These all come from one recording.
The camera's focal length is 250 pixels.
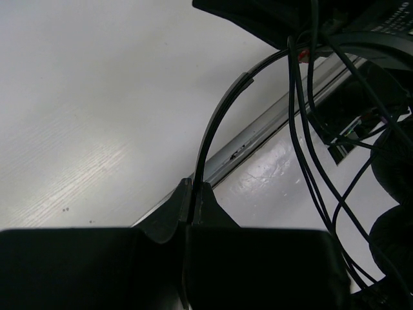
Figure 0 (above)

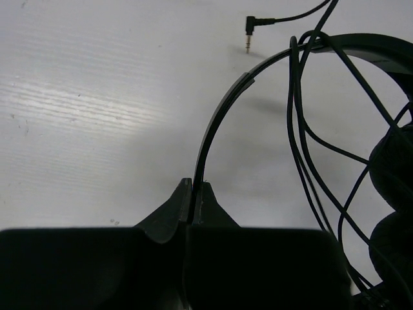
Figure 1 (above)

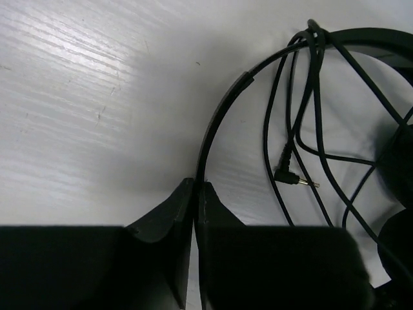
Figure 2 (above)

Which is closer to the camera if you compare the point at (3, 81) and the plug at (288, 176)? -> the point at (3, 81)
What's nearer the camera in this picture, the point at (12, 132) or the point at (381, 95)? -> the point at (12, 132)
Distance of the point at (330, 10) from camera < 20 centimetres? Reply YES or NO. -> YES
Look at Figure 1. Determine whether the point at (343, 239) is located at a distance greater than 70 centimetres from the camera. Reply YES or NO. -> NO
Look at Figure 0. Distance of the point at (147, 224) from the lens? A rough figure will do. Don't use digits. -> eight centimetres
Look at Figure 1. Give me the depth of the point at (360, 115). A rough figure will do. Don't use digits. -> thirty-one centimetres
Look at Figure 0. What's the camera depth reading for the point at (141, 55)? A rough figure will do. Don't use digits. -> forty-one centimetres
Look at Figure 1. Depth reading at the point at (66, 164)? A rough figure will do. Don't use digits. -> twenty-three centimetres
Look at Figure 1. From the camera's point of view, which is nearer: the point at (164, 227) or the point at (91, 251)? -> the point at (91, 251)
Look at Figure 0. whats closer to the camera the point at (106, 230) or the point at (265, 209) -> the point at (106, 230)
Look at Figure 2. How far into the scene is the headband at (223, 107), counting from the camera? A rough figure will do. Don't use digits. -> thirteen centimetres
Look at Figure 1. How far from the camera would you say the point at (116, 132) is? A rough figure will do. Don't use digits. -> twenty-four centimetres
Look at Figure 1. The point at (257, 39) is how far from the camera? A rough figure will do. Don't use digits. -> twenty-seven centimetres
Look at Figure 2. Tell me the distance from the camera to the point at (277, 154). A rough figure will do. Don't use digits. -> sixteen centimetres
